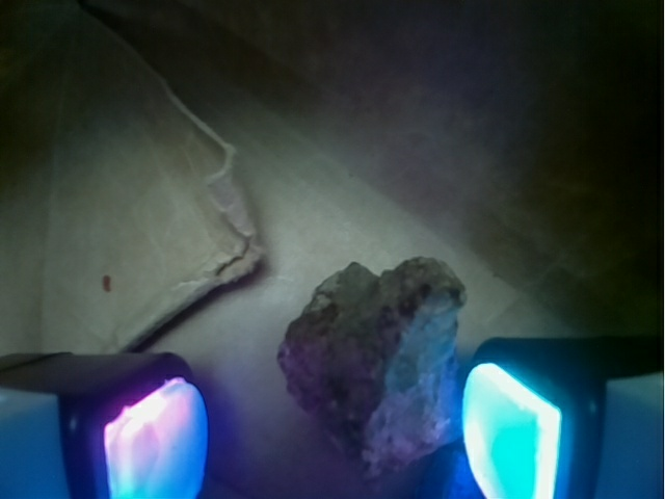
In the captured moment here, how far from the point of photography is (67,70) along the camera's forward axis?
0.279ft

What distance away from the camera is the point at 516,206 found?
0.067m

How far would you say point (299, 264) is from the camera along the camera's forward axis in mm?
77

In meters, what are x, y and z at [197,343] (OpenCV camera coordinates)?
(-0.025, 0.019, 0.073)

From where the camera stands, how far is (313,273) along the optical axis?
0.077 meters

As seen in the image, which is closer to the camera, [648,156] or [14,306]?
[648,156]

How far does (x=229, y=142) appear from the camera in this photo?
0.079m

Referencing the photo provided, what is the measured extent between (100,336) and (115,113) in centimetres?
5.3

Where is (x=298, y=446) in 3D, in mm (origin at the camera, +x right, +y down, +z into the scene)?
(-4, 40, 70)

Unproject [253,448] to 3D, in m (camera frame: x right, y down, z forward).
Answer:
(-0.013, 0.040, 0.070)

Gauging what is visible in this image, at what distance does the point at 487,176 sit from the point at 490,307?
29 millimetres

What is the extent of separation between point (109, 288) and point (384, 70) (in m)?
0.074

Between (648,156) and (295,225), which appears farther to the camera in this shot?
(295,225)

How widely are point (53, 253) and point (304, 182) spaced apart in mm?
61

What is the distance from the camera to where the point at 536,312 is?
74mm

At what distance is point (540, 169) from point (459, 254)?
0.078ft

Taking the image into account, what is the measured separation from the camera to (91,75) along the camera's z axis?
0.275ft

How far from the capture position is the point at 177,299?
0.073 meters

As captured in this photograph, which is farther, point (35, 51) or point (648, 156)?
point (35, 51)

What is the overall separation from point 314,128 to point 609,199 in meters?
0.061

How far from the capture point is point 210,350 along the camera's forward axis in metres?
0.073
